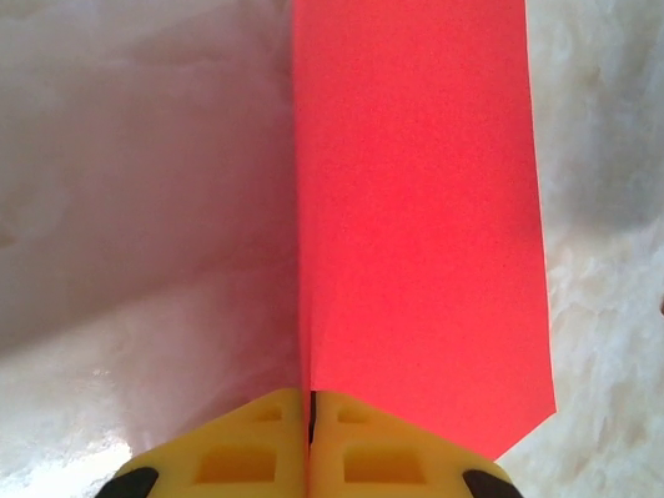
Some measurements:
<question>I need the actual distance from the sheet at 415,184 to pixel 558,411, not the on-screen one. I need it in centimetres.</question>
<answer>around 15.1 cm</answer>
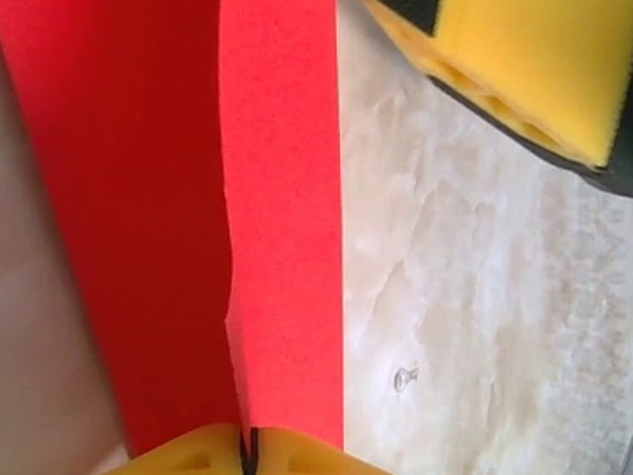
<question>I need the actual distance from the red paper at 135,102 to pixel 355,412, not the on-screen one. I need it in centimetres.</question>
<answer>around 10.0 cm</answer>
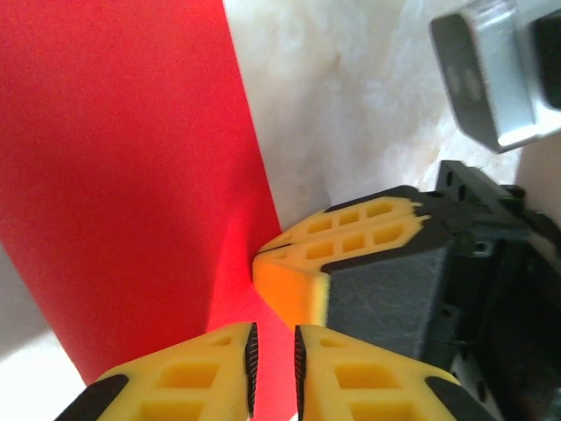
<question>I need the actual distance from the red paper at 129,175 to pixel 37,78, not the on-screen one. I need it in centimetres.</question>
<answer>around 3.3 cm</answer>
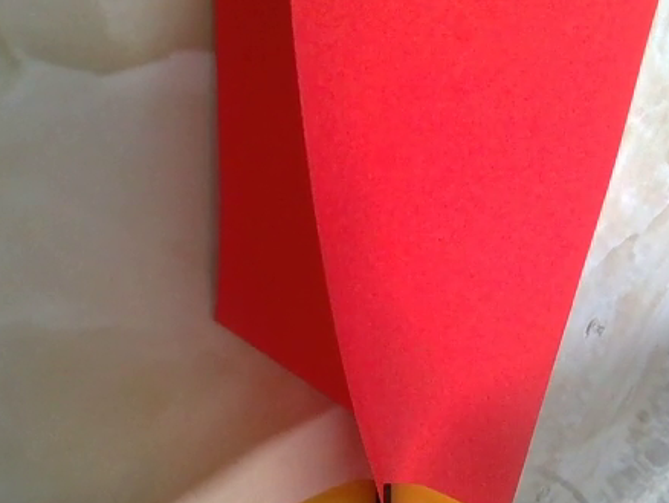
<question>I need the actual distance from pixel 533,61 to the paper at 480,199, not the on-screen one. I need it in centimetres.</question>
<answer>around 2.6 cm</answer>
